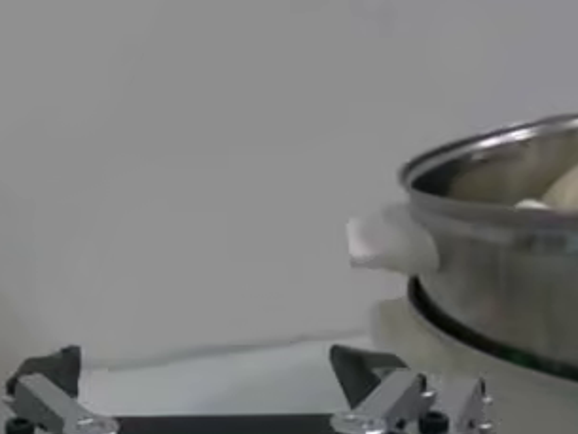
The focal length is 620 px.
What is the depth separation between the spot at column 446, row 160 and the spot at column 107, row 35, the farther of the two?

About 19 centimeters

Find the depth of the spot at column 82, row 289.

About 68 centimeters

How far off is the spot at column 107, row 35 from the spot at column 503, row 97?

About 40 centimeters

How much distance lies between the spot at column 304, row 366 and the spot at column 82, row 289, point to point?

About 26 centimeters

Let me know the depth of the spot at column 127, row 366.

About 70 centimeters

How far does the spot at column 110, row 393 lie from the point of view of this shot?

About 64 centimeters

What's the 3D distance the spot at column 446, row 160 to the spot at column 127, row 366?

About 44 centimeters

